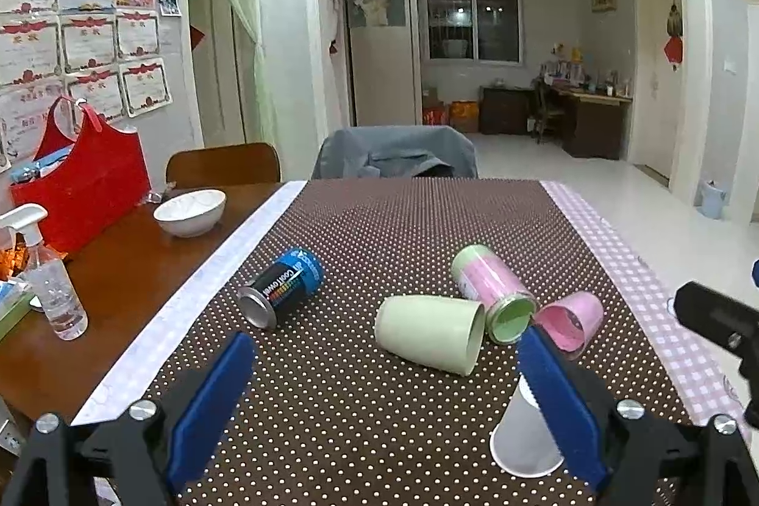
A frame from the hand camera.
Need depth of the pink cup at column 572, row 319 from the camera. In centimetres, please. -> 36.1 cm.
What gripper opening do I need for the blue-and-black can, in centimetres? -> 6.3 cm.
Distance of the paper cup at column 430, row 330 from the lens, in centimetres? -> 35.5 cm.
